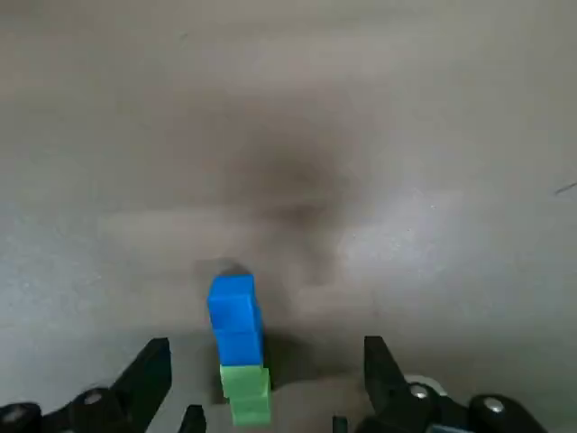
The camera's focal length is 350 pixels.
Q: Right or left: which way to slide the gripper toward the green block located at (243, 382)?
A: left
Q: The green block located at (243, 382): how far above or below the gripper axis, as the wrist camera sees it? Answer in inches. A rough figure will do.
A: down 1
Q: What is the Euclidean distance from the gripper fingertips to the small blue magnetic cube located at (233, 307)? Answer in inches. A rough figure will do. Digits only.
A: 1
Q: Find the depth of the green block located at (243, 382). Answer in inches. A rough figure will do. Digits only.
A: 6
